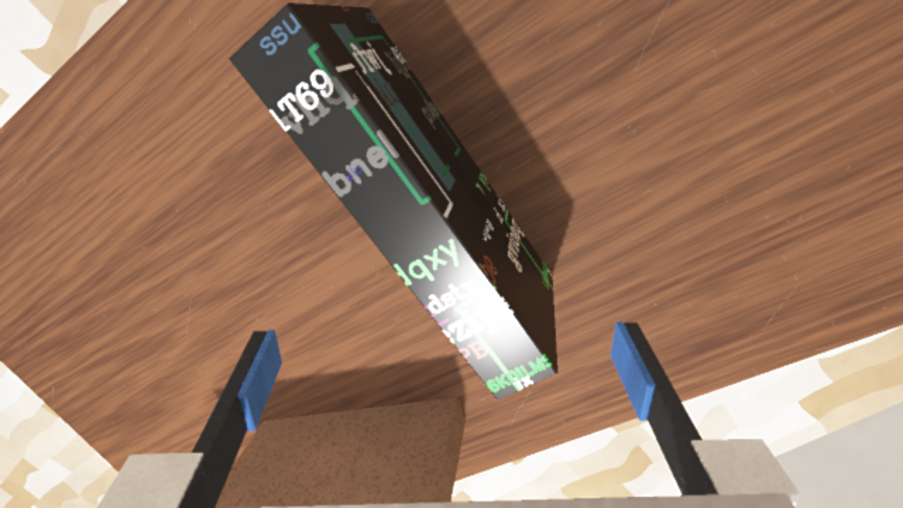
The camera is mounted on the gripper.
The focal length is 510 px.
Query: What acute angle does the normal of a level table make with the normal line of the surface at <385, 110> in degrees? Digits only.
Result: 90
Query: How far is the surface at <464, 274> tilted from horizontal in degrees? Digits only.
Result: 0
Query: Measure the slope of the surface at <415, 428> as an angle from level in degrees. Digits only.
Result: 90
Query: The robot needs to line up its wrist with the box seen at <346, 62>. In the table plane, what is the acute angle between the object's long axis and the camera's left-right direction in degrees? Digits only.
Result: 54
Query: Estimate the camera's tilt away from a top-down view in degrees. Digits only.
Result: 26
